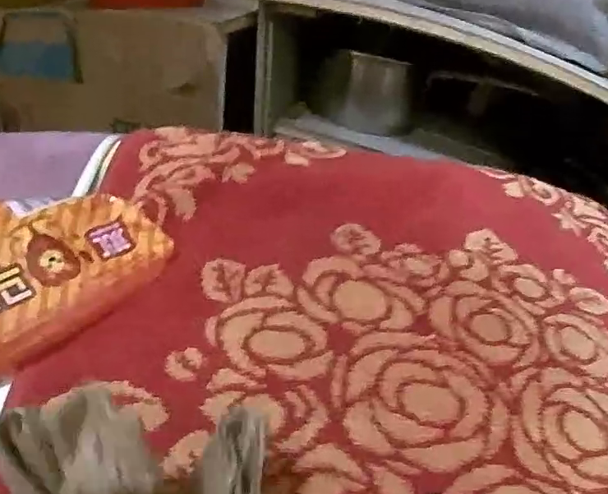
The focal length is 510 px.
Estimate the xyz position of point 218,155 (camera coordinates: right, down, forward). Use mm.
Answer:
(-44, -49, 262)

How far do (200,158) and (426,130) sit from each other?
58.1 cm

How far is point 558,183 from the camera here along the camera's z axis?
2.113 feet

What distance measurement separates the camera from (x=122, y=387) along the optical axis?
14.7 centimetres

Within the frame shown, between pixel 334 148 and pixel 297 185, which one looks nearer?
pixel 297 185

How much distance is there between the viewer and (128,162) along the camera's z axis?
24.9 centimetres

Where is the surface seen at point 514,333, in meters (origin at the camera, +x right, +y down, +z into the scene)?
(0.090, 0.032, 0.199)

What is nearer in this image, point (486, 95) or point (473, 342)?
point (473, 342)

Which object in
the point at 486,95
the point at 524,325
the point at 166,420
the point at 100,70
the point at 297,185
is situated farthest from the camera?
the point at 486,95

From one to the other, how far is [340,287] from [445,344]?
0.157ft

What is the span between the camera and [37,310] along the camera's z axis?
0.493 ft

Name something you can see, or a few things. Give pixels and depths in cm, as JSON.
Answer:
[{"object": "orange snack wrapper", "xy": [3, 317], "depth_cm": 14.2}, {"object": "low shelf", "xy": [561, 73], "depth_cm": 50.8}, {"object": "red rose-patterned cloth", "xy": [463, 350], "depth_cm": 18.6}]

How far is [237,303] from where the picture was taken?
187 millimetres

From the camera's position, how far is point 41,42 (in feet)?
1.792

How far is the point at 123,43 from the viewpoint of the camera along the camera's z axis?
522 millimetres

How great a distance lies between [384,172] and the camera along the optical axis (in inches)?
11.40

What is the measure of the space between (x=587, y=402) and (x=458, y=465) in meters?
0.072

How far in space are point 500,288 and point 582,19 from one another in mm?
525
